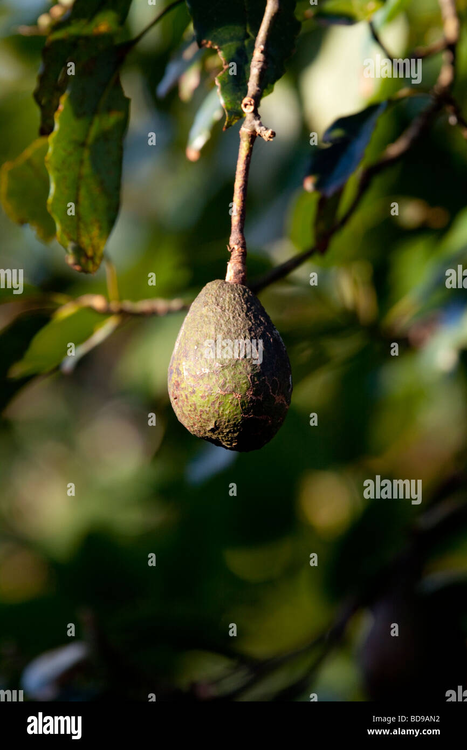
Of the green and brown avocado located at 230,369 and the leaf located at 88,158, the one sitting further away is the leaf.
Measured from the camera, the spot at pixel 93,311 is 34.7 in away.
Straight-line distance, the green and brown avocado located at 230,369 to the leaf located at 88,158: 9.0 in.
The z-distance from the camera to the spot at pixel 43,363 is 34.8 in.
The range from the camera to the spot at pixel 463,279 is 36.1 in.
The camera depth at the spot at pixel 440,289 is 37.2 in.
